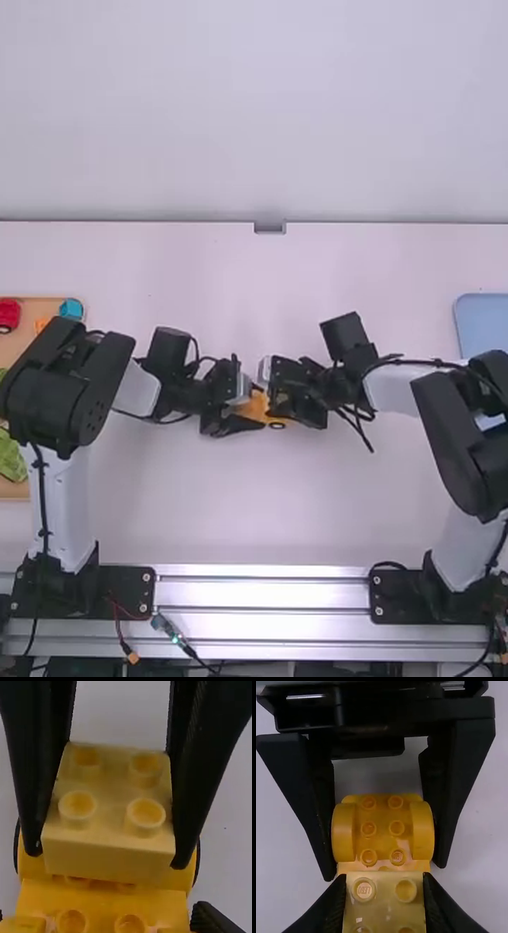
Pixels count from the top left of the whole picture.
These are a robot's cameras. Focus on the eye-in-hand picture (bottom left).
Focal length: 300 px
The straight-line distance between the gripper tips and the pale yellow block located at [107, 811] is 0.040 m.
